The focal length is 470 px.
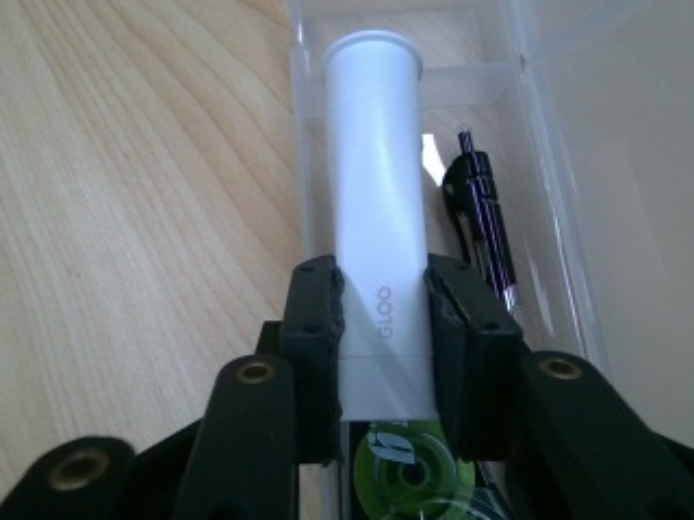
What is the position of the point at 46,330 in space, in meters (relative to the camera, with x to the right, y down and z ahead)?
(-0.093, 0.022, 0.144)

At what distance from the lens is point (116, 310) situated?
14.6 cm

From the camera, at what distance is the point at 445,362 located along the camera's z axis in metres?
0.085

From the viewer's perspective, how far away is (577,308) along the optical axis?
0.476 ft

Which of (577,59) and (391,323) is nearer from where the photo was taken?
(391,323)

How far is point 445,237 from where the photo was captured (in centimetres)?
15.2

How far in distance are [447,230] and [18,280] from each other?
0.454ft

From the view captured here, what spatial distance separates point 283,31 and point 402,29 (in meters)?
0.044

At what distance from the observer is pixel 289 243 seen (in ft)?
0.496

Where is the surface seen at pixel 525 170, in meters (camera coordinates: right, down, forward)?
(0.060, -0.030, 0.157)

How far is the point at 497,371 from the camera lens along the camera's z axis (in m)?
0.075

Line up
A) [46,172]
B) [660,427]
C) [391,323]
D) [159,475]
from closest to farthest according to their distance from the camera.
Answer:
[159,475]
[391,323]
[660,427]
[46,172]

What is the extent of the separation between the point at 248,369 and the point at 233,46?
0.140 m

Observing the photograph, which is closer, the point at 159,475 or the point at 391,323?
the point at 159,475

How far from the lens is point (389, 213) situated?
0.102 m

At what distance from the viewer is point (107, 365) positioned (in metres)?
0.142

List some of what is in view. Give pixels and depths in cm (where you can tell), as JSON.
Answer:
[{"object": "green round label", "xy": [410, 464], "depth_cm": 11.2}, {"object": "black pen", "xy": [480, 217], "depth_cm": 14.2}, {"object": "clear plastic box", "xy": [538, 163]}, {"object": "white glue stick", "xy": [376, 204], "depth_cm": 10.3}]

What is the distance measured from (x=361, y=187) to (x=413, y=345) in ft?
0.121
